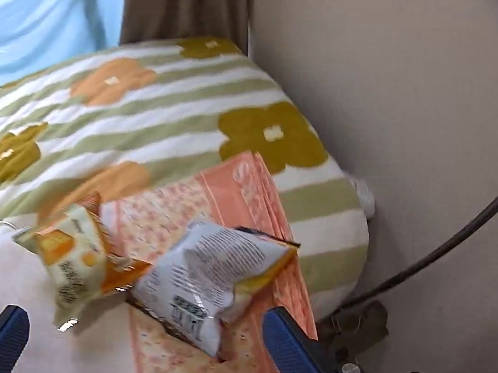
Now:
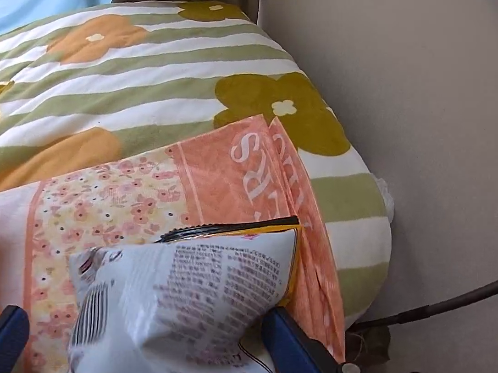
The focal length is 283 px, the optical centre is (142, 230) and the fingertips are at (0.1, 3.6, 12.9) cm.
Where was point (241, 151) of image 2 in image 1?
[240, 175]
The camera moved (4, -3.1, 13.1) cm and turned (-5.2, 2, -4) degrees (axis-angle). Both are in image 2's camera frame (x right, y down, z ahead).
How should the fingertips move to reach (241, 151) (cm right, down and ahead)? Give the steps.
Match in image 1: (240, 175)
Lens distortion: small
With the camera's turn undone = (240, 175) rotated by (5.2, -2, 4) degrees = (235, 155)
Parallax in x = 235 - 241 = -6 px, too small to triangulate
Depth by eye: about 18.0 cm
Right of the camera: about 6.8 cm
Down from the camera: about -5.4 cm
From the fingertips = (right, down, depth) - fingertips = (6.8, -5.4, 18.0) - (0.1, 3.6, 12.9) = (6.7, -9.0, 5.1) cm
Between the fingers? no
